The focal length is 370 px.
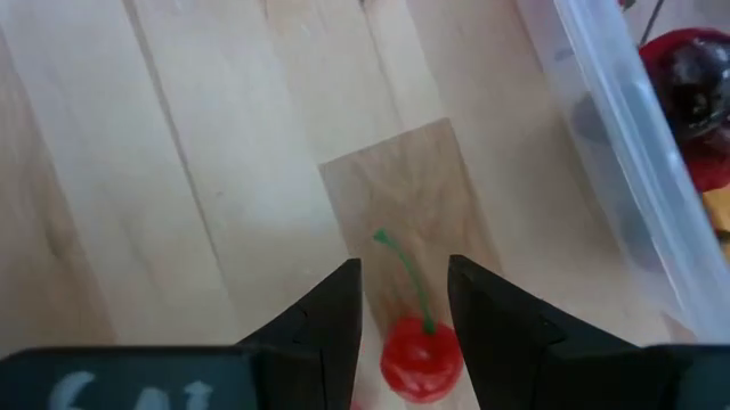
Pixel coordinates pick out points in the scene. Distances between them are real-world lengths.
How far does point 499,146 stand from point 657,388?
0.093 metres

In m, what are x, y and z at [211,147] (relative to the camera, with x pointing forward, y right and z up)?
(0.126, -0.054, 0.021)

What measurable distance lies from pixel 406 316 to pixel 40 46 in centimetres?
15.8

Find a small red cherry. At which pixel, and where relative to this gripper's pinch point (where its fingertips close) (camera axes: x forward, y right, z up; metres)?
[421, 357], offset (0.000, 0.006, -0.025)

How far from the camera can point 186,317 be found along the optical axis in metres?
0.127

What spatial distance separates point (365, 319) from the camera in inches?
4.87

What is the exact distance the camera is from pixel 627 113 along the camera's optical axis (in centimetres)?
7.1

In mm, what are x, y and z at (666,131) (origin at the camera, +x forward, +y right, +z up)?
(70, 57, 15)

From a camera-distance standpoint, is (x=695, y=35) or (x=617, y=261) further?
(x=617, y=261)

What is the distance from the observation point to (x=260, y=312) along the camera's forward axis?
12.6 cm

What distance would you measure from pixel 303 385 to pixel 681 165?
0.078 m

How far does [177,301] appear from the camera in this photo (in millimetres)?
127

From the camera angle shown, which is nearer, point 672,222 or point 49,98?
point 672,222

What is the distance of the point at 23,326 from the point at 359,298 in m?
0.127

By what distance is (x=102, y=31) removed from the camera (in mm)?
128

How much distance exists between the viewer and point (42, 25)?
0.422 feet

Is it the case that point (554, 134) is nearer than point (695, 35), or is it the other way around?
point (695, 35)

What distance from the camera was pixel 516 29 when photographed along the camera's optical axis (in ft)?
0.396
